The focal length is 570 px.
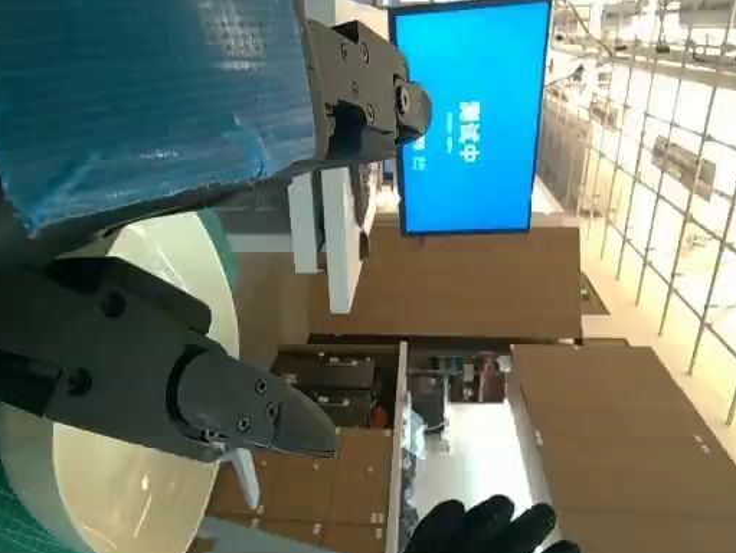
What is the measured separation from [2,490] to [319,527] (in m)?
2.137

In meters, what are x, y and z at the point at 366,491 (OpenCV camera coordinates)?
(-0.007, 0.920, 2.376)

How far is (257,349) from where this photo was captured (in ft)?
9.987

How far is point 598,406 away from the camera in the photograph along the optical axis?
110.18 inches

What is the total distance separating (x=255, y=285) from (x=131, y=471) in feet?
8.645

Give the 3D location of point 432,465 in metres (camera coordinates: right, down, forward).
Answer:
(0.343, 1.010, 2.990)

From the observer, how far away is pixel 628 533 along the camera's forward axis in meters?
2.143

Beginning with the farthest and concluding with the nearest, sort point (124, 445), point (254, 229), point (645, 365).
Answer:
point (645, 365), point (254, 229), point (124, 445)

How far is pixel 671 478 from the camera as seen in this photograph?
7.796ft

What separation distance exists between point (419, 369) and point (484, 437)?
58.9cm

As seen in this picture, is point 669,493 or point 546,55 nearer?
point 546,55

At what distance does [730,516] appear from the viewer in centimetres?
220.2

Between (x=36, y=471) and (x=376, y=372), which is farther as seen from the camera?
(x=376, y=372)

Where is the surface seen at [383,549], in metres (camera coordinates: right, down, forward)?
(0.061, 1.047, 2.121)

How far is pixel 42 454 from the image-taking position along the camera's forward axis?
0.249 m

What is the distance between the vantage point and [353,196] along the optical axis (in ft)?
4.824

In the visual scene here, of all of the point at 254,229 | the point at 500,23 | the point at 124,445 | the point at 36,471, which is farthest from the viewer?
the point at 254,229

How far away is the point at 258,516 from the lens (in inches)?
88.76

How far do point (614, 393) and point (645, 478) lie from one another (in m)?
0.567

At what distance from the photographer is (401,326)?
3692 millimetres

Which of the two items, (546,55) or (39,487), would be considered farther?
(546,55)

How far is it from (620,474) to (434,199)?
164.5 cm

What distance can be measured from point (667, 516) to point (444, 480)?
1.039m
